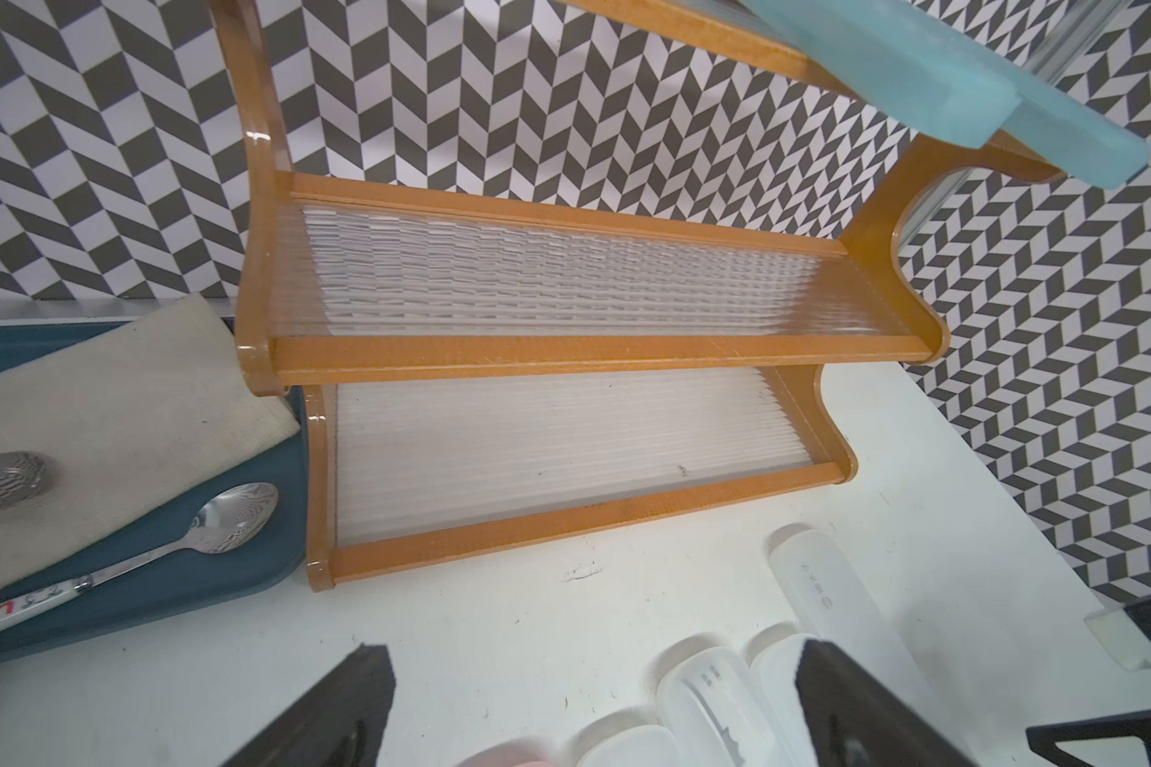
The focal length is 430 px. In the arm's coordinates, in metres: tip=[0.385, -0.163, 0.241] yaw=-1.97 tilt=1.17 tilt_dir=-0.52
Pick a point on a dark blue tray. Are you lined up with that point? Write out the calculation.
Dark blue tray: at (189, 585)
Going straight down, the gripper lands at: (470, 736)
Offset right in the image ~ -0.179 m
Offset up in the image ~ 0.067 m
Image right, in the arm's axes = (cos(yaw), sin(yaw)) = (cos(-1.97), sin(-1.97)) = (-0.389, -0.921)
Image up, in the arm's axes = (-sin(yaw), cos(yaw)) = (0.921, -0.389)
Move = offset right * image right + offset up * image up = -0.179 * (-0.389, -0.921) + 0.067 * (0.921, -0.389) = (0.131, 0.139) m
New position = tip + move = (0.385, -0.163) + (0.131, 0.139) = (0.516, -0.024) m
Distance to move = sqrt(0.131**2 + 0.139**2) = 0.191 m
Lined up (within 0.02 m)? 0.191 >= 0.02, so no
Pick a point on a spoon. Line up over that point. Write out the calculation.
Spoon: at (230, 511)
Going straight down, the gripper lands at: (470, 736)
Offset right in the image ~ -0.169 m
Offset up in the image ~ 0.104 m
Image right, in the arm's axes = (cos(yaw), sin(yaw)) = (cos(-1.97), sin(-1.97)) = (-0.389, -0.921)
Image up, in the arm's axes = (-sin(yaw), cos(yaw)) = (0.921, -0.389)
Move = offset right * image right + offset up * image up = -0.169 * (-0.389, -0.921) + 0.104 * (0.921, -0.389) = (0.162, 0.115) m
New position = tip + move = (0.385, -0.163) + (0.162, 0.115) = (0.547, -0.048) m
Distance to move = sqrt(0.162**2 + 0.115**2) = 0.199 m
Already lined up (within 0.02 m)? 0.199 >= 0.02, so no
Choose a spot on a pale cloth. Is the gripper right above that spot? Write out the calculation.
Pale cloth: at (90, 412)
Going straight down, the gripper lands at: (470, 736)
Offset right in the image ~ -0.274 m
Offset up in the image ~ 0.157 m
Image right, in the arm's axes = (cos(yaw), sin(yaw)) = (cos(-1.97), sin(-1.97)) = (-0.389, -0.921)
Image up, in the arm's axes = (-sin(yaw), cos(yaw)) = (0.921, -0.389)
Move = offset right * image right + offset up * image up = -0.274 * (-0.389, -0.921) + 0.157 * (0.921, -0.389) = (0.251, 0.191) m
New position = tip + move = (0.385, -0.163) + (0.251, 0.191) = (0.636, 0.028) m
Distance to move = sqrt(0.251**2 + 0.191**2) = 0.315 m
Lined up (within 0.02 m)? 0.315 >= 0.02, so no
